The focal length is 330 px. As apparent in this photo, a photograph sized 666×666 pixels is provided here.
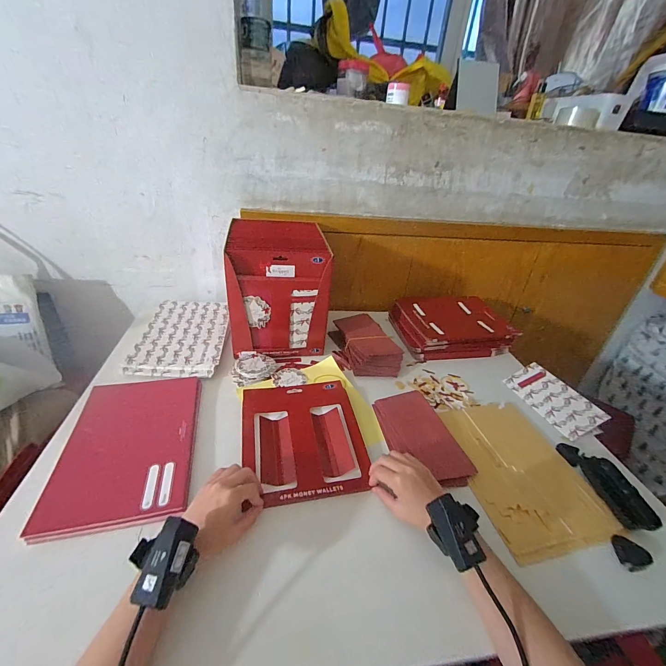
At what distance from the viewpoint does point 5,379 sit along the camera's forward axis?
65.0cm

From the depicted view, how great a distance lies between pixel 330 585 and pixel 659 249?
1.412 metres

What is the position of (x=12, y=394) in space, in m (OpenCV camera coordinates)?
(-0.658, 0.127, 0.669)

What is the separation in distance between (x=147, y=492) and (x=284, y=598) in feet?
0.736

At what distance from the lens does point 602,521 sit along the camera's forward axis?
460mm

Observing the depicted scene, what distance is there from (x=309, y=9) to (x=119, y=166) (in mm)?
1370

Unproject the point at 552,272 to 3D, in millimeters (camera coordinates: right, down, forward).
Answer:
(742, -204, 1102)

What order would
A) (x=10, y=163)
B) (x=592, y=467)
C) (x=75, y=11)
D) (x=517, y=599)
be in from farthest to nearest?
1. (x=10, y=163)
2. (x=75, y=11)
3. (x=592, y=467)
4. (x=517, y=599)

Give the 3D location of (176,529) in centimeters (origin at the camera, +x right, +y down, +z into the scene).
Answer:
(-15.5, 19.5, 32.3)

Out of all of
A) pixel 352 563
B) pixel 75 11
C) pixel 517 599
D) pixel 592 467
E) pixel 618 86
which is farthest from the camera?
pixel 618 86

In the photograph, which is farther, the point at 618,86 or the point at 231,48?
the point at 618,86

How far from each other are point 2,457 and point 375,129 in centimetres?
102.0

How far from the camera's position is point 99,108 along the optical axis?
2.190 ft

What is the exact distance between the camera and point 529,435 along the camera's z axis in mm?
599

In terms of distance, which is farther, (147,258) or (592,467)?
(147,258)

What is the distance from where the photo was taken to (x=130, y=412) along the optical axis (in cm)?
54.9

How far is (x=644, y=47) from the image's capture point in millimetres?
1218

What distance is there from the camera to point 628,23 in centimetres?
122.0

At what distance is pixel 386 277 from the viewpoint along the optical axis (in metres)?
0.955

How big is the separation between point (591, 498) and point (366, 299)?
663 mm

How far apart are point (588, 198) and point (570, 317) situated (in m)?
0.474

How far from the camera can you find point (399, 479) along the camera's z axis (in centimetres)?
42.4
